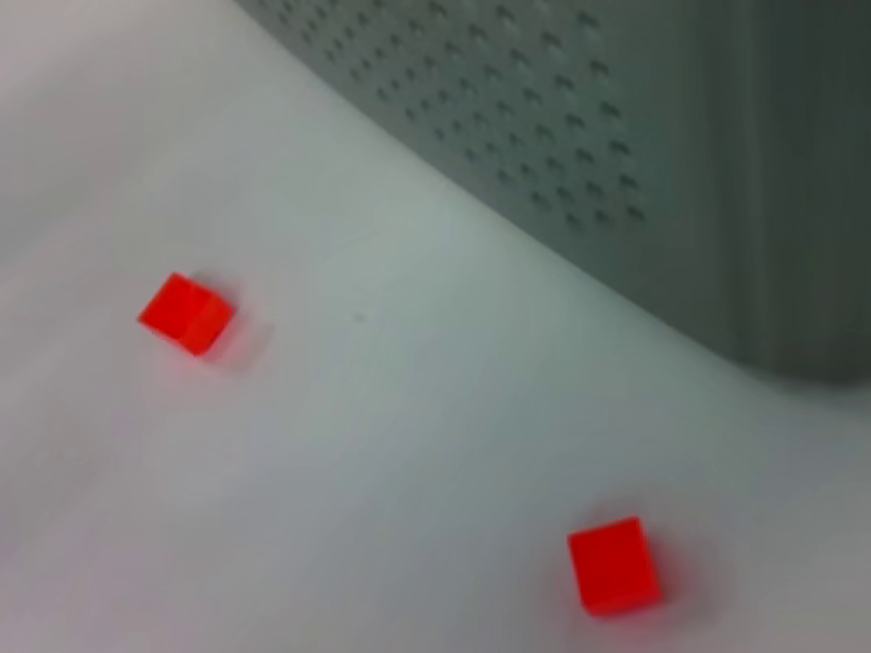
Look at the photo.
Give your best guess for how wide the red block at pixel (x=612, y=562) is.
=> about 1.6 cm
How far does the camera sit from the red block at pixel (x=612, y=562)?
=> about 21.4 cm
